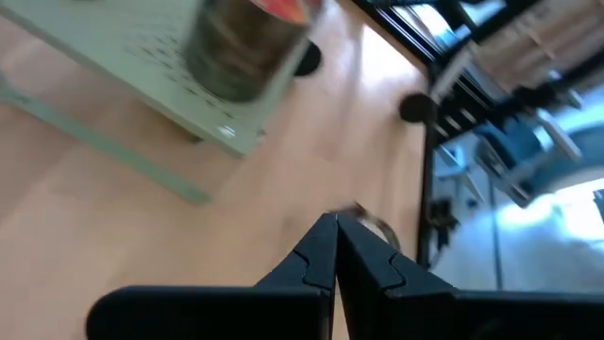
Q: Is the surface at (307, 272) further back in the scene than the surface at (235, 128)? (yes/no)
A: No.
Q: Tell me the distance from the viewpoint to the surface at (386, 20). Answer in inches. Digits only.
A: 27.7
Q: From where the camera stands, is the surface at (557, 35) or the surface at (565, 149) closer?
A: surface at (565, 149)
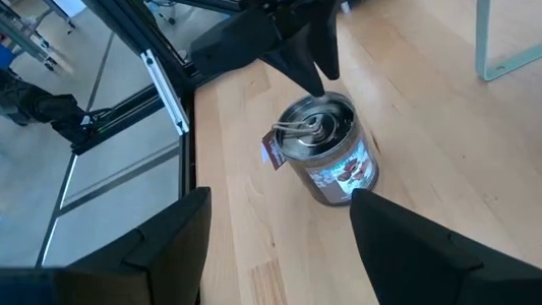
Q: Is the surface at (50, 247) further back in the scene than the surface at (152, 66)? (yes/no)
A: Yes.
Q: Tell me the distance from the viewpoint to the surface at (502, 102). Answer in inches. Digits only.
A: 12.8
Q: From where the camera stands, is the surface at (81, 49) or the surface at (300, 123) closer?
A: surface at (300, 123)
